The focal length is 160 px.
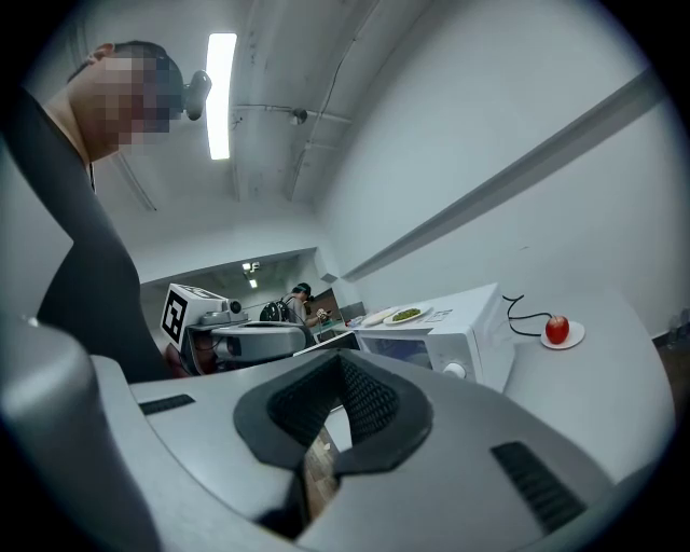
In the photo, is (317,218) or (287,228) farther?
(317,218)

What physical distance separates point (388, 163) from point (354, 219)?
2.812 ft

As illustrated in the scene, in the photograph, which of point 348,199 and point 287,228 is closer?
point 348,199

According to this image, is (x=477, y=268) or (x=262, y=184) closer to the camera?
(x=477, y=268)

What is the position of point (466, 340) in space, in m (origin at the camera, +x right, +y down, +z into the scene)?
(0.202, 0.112, 0.221)

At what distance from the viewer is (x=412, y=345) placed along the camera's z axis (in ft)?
1.46

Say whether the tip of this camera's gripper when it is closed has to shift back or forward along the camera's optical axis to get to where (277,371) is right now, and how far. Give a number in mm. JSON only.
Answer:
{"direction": "back", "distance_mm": 32}

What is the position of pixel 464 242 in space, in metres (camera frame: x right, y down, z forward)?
(1.019, -0.259, 1.185)

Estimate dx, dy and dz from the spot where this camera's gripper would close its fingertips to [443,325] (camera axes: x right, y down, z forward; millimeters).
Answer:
(211, 54, 187)

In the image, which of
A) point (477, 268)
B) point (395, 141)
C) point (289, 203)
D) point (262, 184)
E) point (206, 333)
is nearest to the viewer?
point (206, 333)

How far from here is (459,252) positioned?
1237mm

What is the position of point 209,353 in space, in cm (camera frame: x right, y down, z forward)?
(-14.2, 8.6, 13.4)

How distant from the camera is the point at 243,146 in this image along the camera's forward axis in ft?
5.30

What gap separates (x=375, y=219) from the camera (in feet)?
5.95

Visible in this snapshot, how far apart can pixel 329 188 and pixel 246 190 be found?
55.04 inches

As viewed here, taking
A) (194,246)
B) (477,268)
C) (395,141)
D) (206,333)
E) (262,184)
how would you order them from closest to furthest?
(206,333) → (477,268) → (395,141) → (194,246) → (262,184)

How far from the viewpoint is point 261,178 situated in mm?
2348

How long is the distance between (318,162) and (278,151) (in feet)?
2.05

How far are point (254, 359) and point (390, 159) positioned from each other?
6.023ft

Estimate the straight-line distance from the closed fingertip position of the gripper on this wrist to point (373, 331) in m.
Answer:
0.43

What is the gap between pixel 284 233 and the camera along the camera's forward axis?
2.66 metres

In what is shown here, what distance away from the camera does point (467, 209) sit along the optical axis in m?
1.09

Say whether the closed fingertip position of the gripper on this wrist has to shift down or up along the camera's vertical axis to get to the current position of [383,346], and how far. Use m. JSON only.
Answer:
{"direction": "down", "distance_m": 0.220}

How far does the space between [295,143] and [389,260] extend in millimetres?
2112

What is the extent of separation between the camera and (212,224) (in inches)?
84.20

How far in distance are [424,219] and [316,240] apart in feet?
6.55

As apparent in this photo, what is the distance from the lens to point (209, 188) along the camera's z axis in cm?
208.7
